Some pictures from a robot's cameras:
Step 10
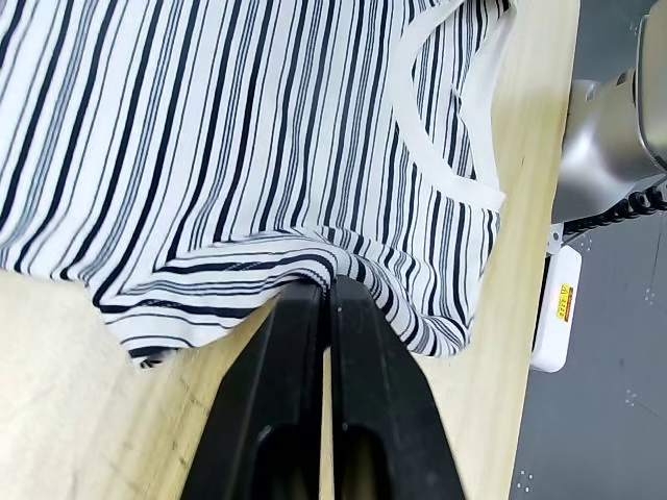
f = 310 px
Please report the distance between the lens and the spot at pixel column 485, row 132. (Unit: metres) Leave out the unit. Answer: 0.225
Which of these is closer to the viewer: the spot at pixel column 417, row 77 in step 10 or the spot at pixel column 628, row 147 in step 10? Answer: spot at pixel column 417, row 77 in step 10
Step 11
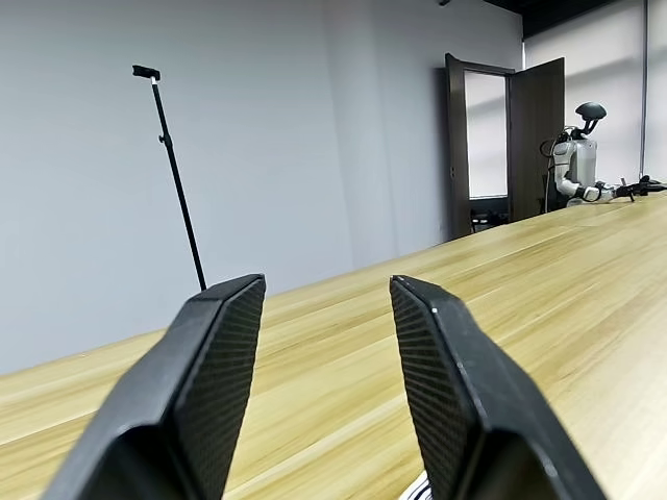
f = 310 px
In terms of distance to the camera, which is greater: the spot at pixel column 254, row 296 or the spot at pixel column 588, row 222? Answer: spot at pixel column 588, row 222
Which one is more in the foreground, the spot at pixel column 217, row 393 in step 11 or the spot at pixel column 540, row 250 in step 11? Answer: spot at pixel column 217, row 393 in step 11
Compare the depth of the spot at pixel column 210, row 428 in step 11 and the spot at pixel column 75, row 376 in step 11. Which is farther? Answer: spot at pixel column 75, row 376 in step 11
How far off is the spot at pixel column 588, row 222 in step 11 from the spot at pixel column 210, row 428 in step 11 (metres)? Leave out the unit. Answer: 1.547
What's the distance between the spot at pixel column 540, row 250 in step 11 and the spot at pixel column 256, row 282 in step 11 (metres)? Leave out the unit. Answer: 1.055
